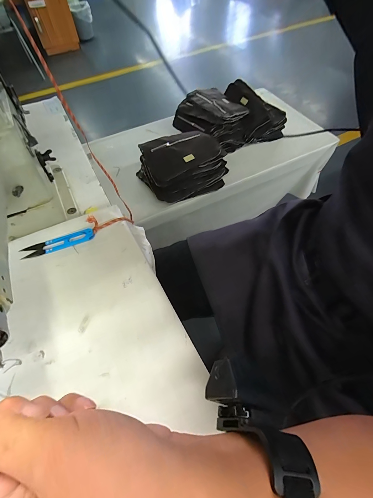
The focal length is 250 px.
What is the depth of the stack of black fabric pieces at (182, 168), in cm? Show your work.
Endpoints: (136, 172), (228, 172)
Physical size ≈ 26.5 cm
Apparent size = 228 - 136 = 92 px
Distance = focal length × physical size / apparent size = 250 × 26.5 / 92 = 72.0 cm
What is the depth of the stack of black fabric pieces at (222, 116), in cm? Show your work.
Endpoints: (173, 117), (286, 117)
Physical size ≈ 38.6 cm
Apparent size = 286 - 173 = 113 px
Distance = focal length × physical size / apparent size = 250 × 38.6 / 113 = 85.4 cm
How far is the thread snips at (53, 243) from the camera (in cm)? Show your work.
Endpoints: (22, 257), (95, 234)
Physical size ≈ 11.0 cm
Apparent size = √((95 - 22)² + (257 - 234)²) = 77 px
Distance = focal length × physical size / apparent size = 250 × 11.0 / 77 = 35.7 cm
